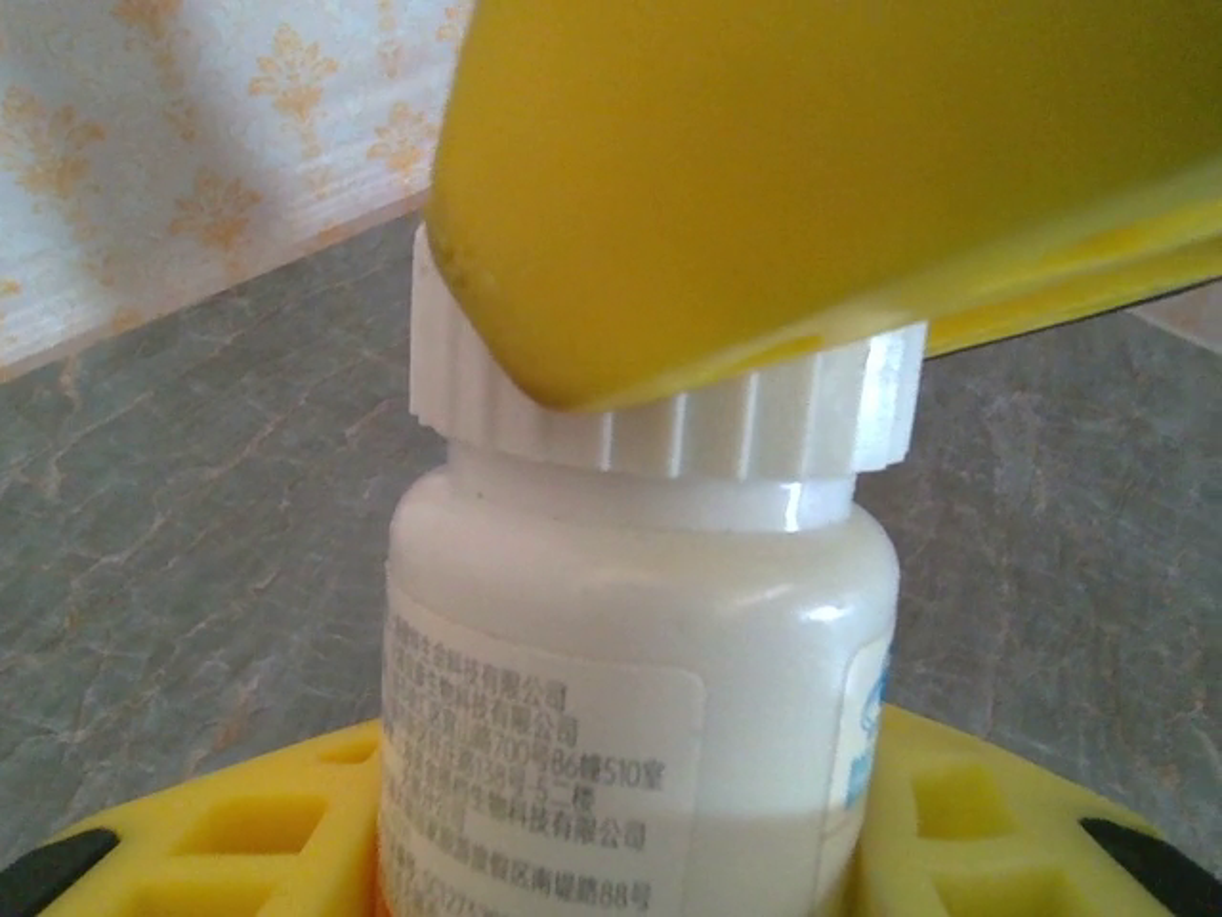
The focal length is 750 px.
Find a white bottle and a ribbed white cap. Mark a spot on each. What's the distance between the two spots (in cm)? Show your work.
White bottle: at (642, 619), depth ≈ 5.2 cm
Ribbed white cap: at (821, 415), depth ≈ 5.6 cm
Gap across the image ≈ 2.0 cm
Depth gap = 5.6 − 5.2 = 0.4 cm
Straight-line distance = √(gap across the image² + depth gap²) = √(2.0² + 0.4²) = 2.0 cm
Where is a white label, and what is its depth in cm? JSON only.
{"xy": [541, 788], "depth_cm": 5.5}
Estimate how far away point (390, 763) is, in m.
0.065
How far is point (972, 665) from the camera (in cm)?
33.3
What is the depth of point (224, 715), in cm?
28.9
